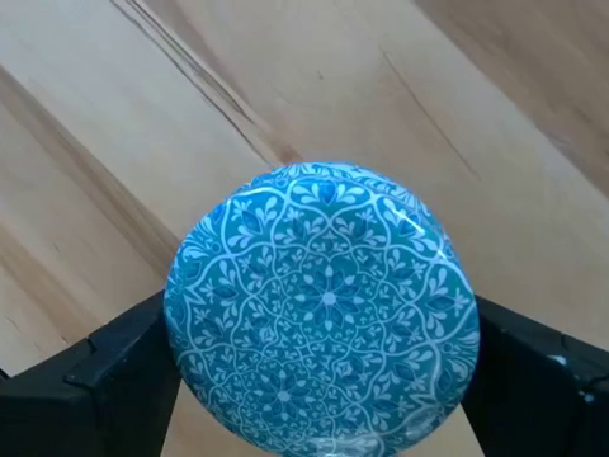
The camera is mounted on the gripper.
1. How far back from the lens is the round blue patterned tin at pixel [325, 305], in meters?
0.074
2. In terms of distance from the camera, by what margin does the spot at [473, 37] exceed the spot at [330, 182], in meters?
0.025
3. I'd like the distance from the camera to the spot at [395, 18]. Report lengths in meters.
0.096
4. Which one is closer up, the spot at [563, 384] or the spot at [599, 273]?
spot at [563, 384]
